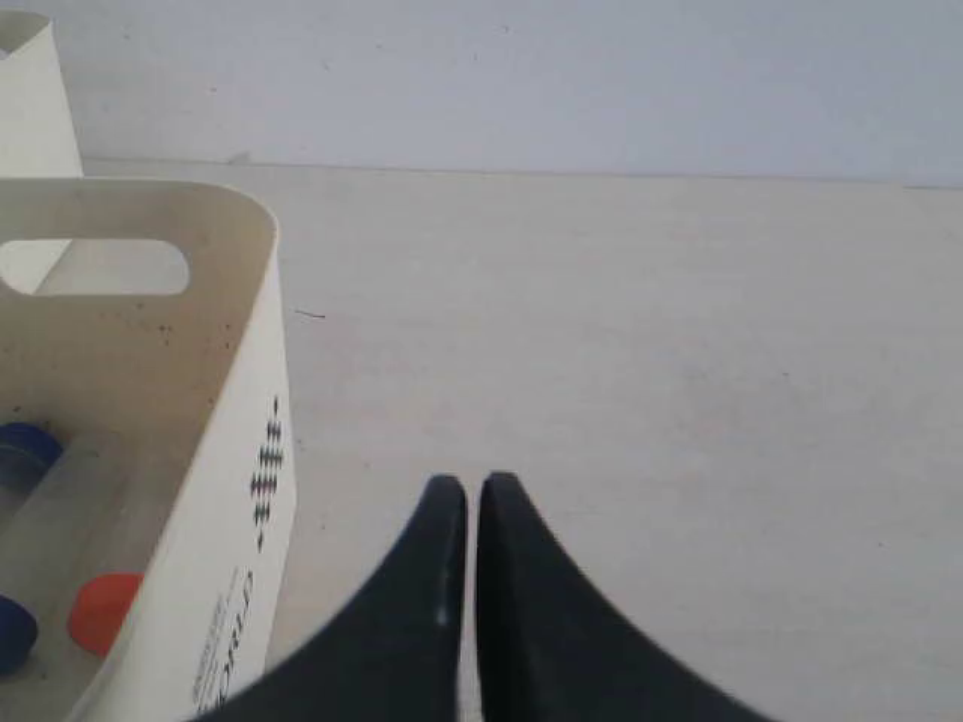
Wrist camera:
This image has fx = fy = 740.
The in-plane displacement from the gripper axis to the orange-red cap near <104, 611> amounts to 14cm left and 12cm down.
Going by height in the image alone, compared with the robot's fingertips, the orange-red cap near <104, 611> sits lower.
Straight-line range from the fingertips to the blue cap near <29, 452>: 31cm.
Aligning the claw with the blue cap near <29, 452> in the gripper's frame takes 21cm left and 10cm down.
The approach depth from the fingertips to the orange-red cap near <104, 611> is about 13cm.
